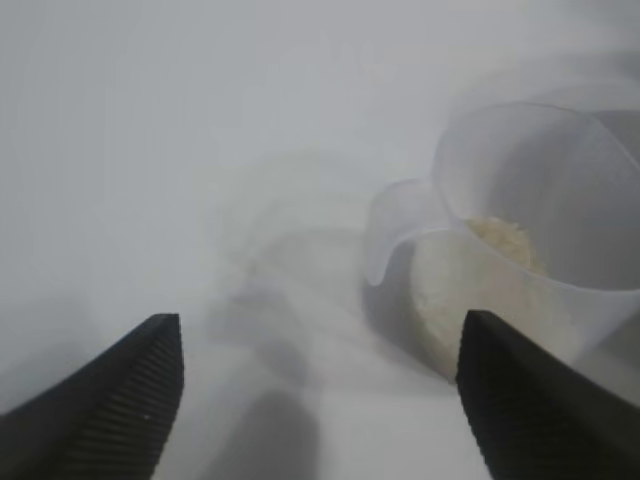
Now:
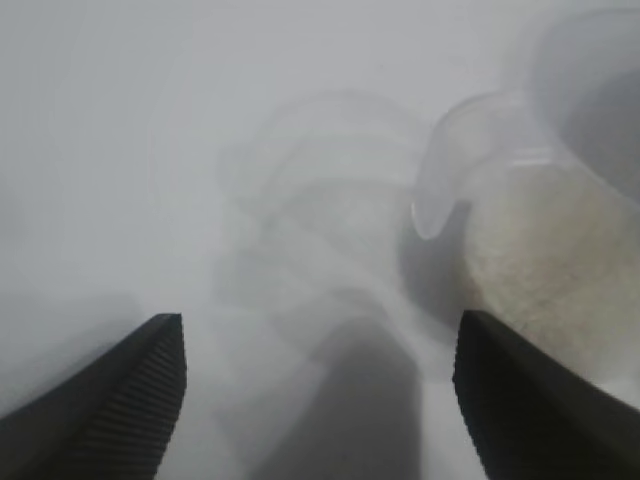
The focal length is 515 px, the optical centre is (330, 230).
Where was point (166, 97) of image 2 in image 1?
[166, 167]
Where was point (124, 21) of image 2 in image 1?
[127, 101]
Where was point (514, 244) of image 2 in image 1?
[449, 282]
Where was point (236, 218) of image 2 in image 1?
[229, 268]
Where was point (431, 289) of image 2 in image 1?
[389, 320]
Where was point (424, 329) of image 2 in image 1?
[384, 353]
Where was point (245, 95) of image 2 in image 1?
[232, 162]
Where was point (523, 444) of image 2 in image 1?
on the gripper
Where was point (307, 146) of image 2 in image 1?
[285, 204]
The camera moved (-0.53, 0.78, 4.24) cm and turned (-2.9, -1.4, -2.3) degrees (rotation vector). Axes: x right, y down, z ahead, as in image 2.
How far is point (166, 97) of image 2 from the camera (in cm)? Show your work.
Match in image 1: (166, 167)
Lens distortion: small
With the camera's turn undone = (166, 167) rotated by (2.9, 1.4, 2.3) degrees = (182, 135)
Disparity in y = 135 − 97 = 38 px
Pixels from centre = 135 − 230 = -95 px
Depth = (focal length × move down − pixels from centre × move ahead) ÷ disparity = (515 × 0.78 − (-95) × 4.24) ÷ 38 = (401.7 − (-402.8)) ÷ 38 = 804.5 ÷ 38 = 21.2 cm
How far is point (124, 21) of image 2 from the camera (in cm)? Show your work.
Match in image 1: (127, 101)
Lens distortion: small
With the camera's turn undone = (127, 101) rotated by (2.9, 1.4, 2.3) degrees = (144, 66)
Disparity in y = 66 − 21 = 45 px
Pixels from centre = 66 − 230 = -164 px
Depth = (focal length × move down − pixels from centre × move ahead) ÷ disparity = (515 × 0.78 − (-164) × 4.24) ÷ 45 = (401.7 − (-695.36)) ÷ 45 = 1097.06 ÷ 45 = 24.4 cm
